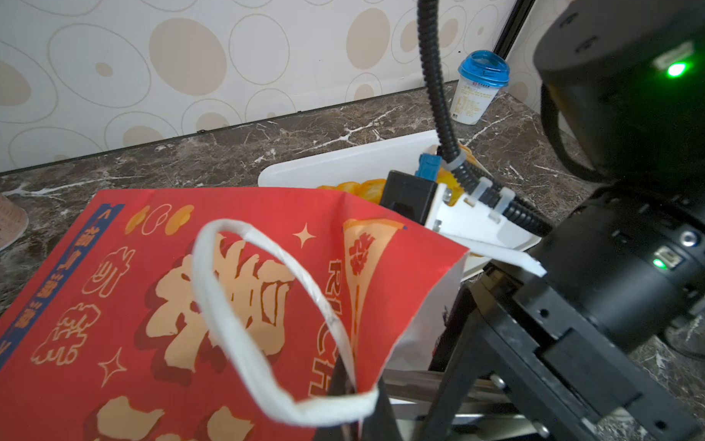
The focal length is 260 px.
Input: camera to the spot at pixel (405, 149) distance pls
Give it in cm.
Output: 48.3 cm
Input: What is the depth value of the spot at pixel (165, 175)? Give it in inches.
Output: 15.4 in
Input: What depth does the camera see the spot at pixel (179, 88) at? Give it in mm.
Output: 428 mm
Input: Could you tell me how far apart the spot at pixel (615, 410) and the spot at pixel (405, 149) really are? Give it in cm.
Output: 43.5 cm
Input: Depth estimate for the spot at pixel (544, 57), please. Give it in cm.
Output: 10.3 cm
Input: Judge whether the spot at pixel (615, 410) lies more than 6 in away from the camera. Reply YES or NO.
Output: NO
